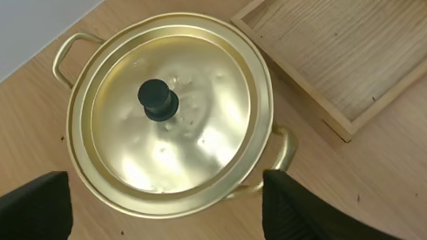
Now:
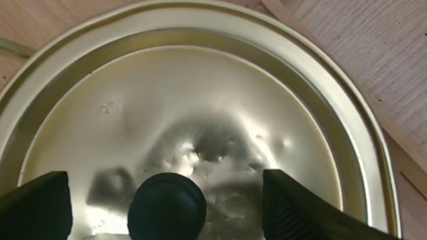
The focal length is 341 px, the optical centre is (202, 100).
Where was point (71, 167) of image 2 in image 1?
[118, 91]
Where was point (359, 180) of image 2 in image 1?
[256, 91]
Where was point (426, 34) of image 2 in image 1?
[336, 34]
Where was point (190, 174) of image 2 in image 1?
[172, 90]
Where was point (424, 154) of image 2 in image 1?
[325, 99]
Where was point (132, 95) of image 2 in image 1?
[149, 58]
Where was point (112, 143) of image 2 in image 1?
[138, 79]
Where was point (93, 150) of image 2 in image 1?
[129, 83]
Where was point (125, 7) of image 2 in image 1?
[148, 18]
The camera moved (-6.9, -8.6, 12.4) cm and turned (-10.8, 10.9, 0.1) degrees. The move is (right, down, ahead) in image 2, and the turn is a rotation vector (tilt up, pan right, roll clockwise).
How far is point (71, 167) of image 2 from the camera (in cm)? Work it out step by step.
Match in image 1: (118, 91)
Lens distortion: small
With the camera's turn undone = (118, 91) rotated by (10.8, -10.9, -0.1) degrees = (42, 23)
Parallax in y = 23 - 167 = -144 px
Pixels from centre = 23 - 100 = -77 px
Depth = (focal length * move down - pixels from centre * move ahead) / parallax = (341 * (-8.6) - (-77) * 12.4) / (-144) = (-2932.6 - (-954.8)) / (-144) = -1977.8 / (-144) = 13.7 cm
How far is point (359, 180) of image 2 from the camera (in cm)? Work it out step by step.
Match in image 1: (256, 91)
Lens distortion: small
With the camera's turn undone = (256, 91) rotated by (10.8, -10.9, -0.1) degrees = (191, 26)
Parallax in x = 191 - 359 = -168 px
Pixels from centre = 191 - 202 = -11 px
Depth = (focal length * move right - pixels from centre * move ahead) / parallax = (341 * (-6.9) - (-11) * 12.4) / (-168) = (-2352.9 - (-136.4)) / (-168) = -2216.5 / (-168) = 13.2 cm
